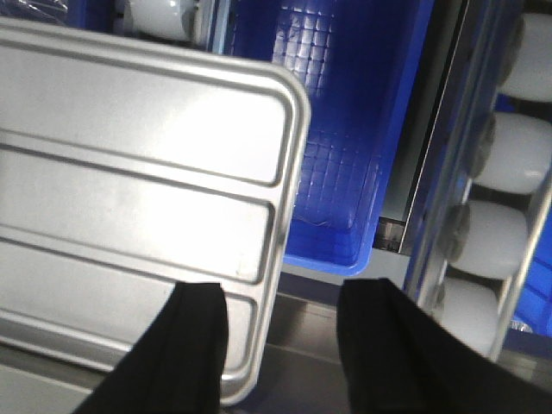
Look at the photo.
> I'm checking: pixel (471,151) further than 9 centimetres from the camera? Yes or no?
Yes
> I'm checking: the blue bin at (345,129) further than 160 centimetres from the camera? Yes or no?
No
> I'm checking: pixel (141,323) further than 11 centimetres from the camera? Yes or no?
Yes
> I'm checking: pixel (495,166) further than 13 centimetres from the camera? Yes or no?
Yes
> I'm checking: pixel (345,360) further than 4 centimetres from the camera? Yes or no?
Yes
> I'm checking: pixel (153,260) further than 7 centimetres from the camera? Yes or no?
Yes
